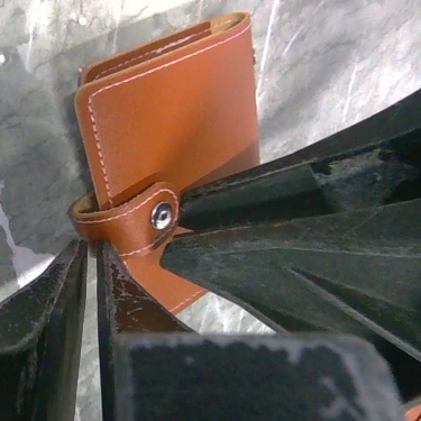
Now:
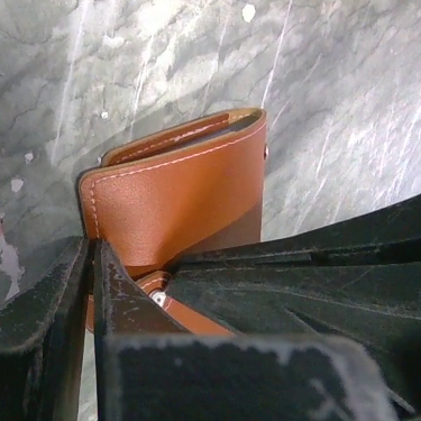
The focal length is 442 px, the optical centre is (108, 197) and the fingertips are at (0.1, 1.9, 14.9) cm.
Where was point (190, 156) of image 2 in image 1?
[175, 61]
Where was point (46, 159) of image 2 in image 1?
[20, 64]
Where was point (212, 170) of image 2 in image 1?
[199, 75]
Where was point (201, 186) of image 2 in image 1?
[191, 95]
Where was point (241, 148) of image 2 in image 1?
[225, 52]
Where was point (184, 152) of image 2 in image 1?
[169, 56]
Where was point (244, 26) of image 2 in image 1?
out of view
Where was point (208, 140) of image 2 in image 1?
[190, 44]
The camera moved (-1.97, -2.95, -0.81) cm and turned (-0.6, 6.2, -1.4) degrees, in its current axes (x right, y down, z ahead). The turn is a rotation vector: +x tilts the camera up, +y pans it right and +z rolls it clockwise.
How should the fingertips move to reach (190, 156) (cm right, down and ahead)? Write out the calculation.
Match in image 1: (175, 61)
Lens distortion: small
Without the rotation = (175, 61) rotated by (0.6, -6.2, 1.4) degrees = (130, 59)
Disparity in y = 59 − 156 = -97 px
Pixels from centre = 59 − 197 = -138 px
Depth = (focal length × move down − pixels from centre × move ahead) / disparity = (442 × (-2.95) − (-138) × (-0.81)) / (-97) = (-1303.9 − 111.78) / (-97) = -1415.68 / (-97) = 14.6 cm
Right of the camera = (x − centre x) × depth / focal length = (190 − 108) × 14.6 / 442 = 2.7 cm
Down from the camera = (y − centre y) × depth / focal length = (156 − 197) × 14.6 / 442 = -1.4 cm
From the fingertips = (right, down, depth) − fingertips = (2.7, -1.4, 14.6) − (0.1, 1.9, 14.9) = (2.6, -3.3, -0.3) cm
Between the fingers? no
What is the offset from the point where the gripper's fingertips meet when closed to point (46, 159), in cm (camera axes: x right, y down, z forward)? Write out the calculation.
Match in image 1: (20, 64)
Lens distortion: small
Without the rotation = (20, 64) rotated by (0.6, -6.2, 1.4) degrees = (-28, 52)
Disparity in y = 52 − 159 = -107 px
Pixels from centre = 52 − 197 = -145 px
Depth = (focal length × move down − pixels from centre × move ahead) / disparity = (442 × (-2.95) − (-145) × (-0.81)) / (-107) = (-1303.9 − 117.45) / (-107) = -1421.35 / (-107) = 13.3 cm
Right of the camera = (x − centre x) × depth / focal length = (46 − 108) × 13.3 / 442 = -1.9 cm
Down from the camera = (y − centre y) × depth / focal length = (159 − 197) × 13.3 / 442 = -1.1 cm
From the fingertips = (right, down, depth) − fingertips = (-1.9, -1.1, 13.3) − (0.1, 1.9, 14.9) = (-2.0, -3.0, -1.6) cm
Between the fingers? no
